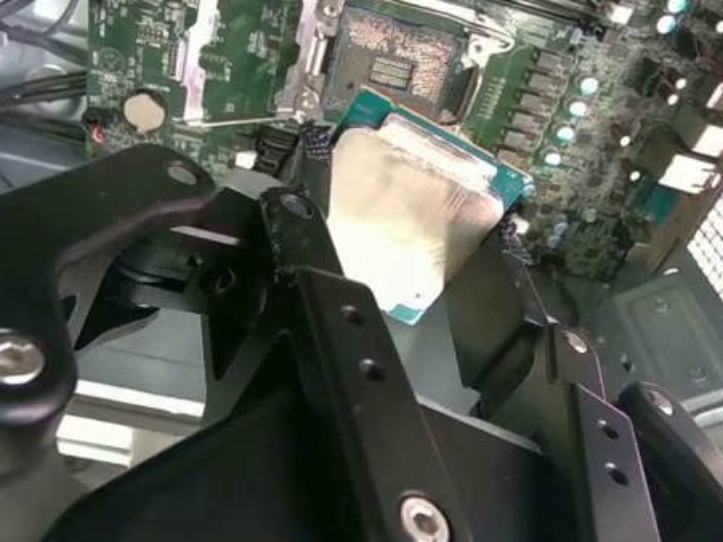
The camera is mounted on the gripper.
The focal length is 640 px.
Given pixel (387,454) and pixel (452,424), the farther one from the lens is pixel (452,424).
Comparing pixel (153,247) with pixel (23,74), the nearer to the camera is pixel (153,247).
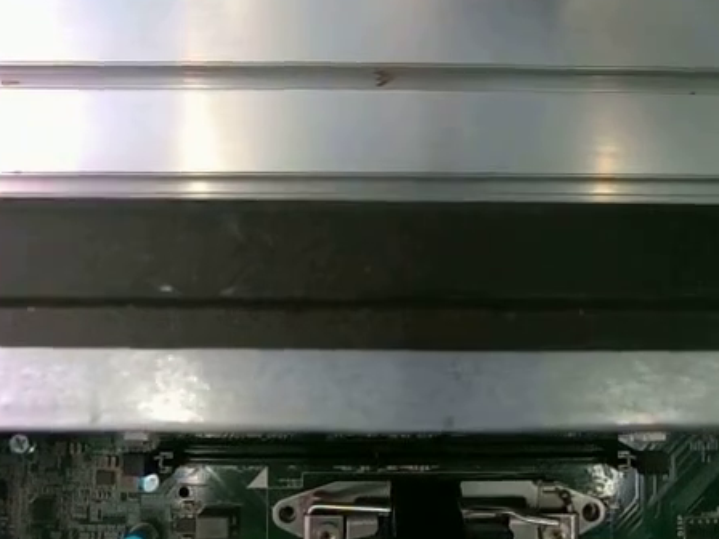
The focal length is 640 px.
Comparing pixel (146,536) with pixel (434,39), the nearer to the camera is pixel (146,536).
